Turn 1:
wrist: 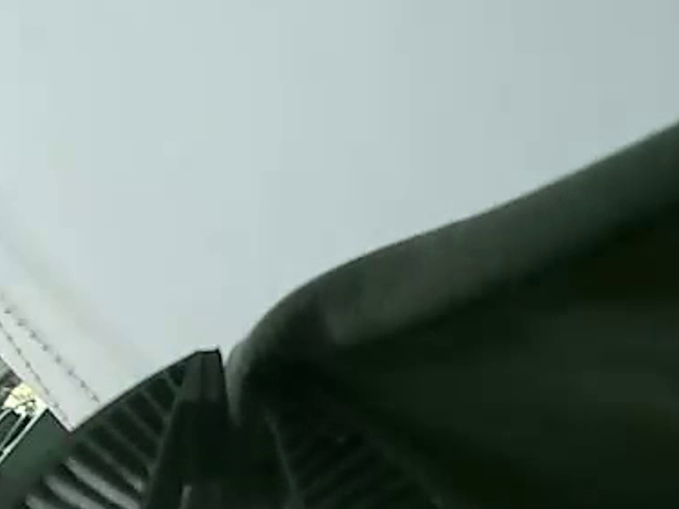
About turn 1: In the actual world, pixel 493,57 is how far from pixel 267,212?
23.0cm
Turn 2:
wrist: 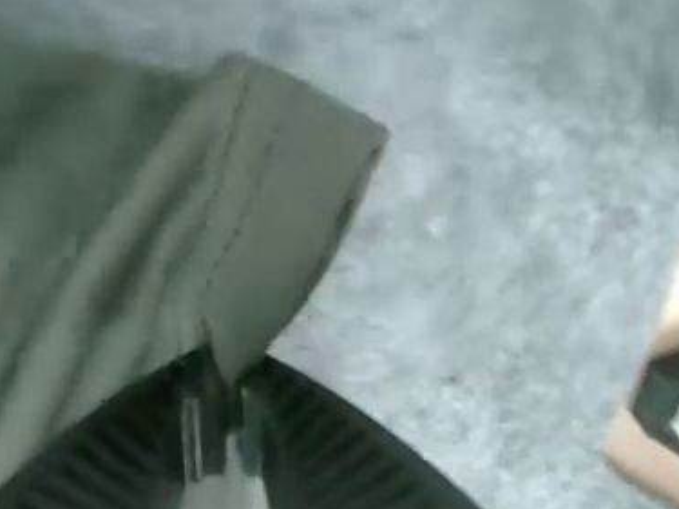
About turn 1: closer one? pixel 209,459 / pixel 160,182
pixel 209,459
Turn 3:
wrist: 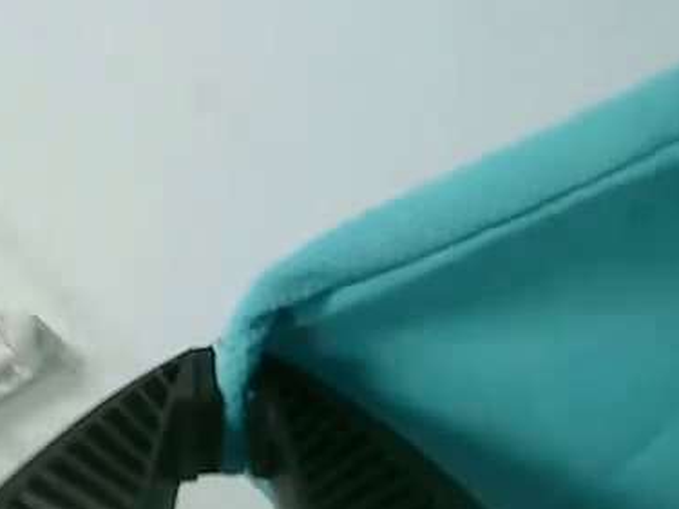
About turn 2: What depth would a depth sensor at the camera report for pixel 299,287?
12.7cm
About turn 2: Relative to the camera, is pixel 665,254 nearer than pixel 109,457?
no
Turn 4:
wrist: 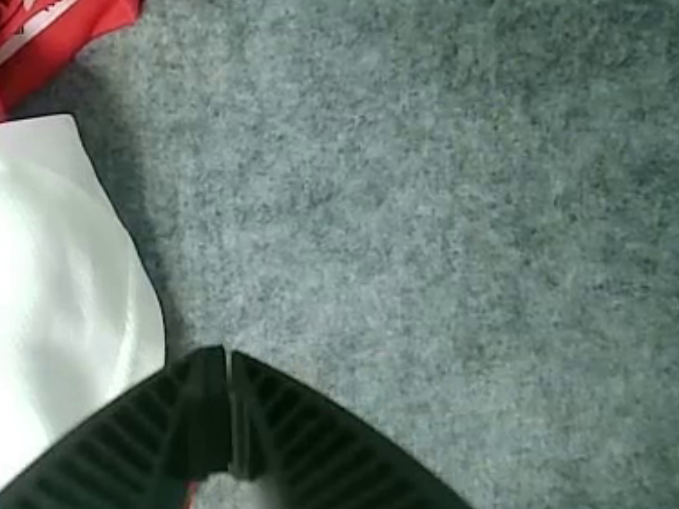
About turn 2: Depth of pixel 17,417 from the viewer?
13.8cm
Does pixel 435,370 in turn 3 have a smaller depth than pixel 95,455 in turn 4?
no
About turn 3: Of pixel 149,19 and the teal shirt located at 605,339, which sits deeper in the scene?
pixel 149,19
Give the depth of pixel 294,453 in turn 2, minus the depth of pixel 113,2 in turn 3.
-33.1cm
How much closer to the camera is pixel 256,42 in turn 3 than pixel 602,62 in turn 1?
24.4cm
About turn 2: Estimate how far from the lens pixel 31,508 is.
9.2cm
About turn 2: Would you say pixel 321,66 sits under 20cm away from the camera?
yes
